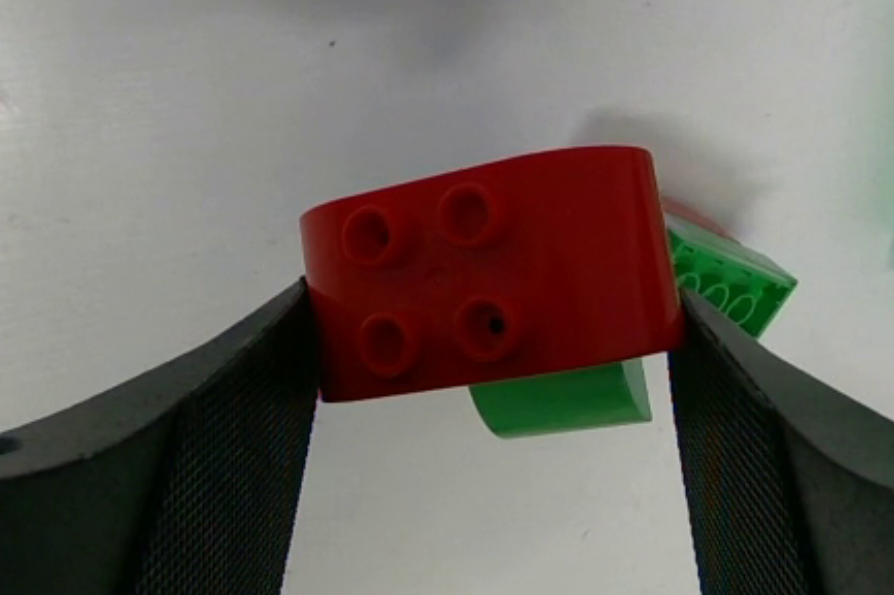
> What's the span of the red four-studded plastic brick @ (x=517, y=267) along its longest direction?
5.5 cm
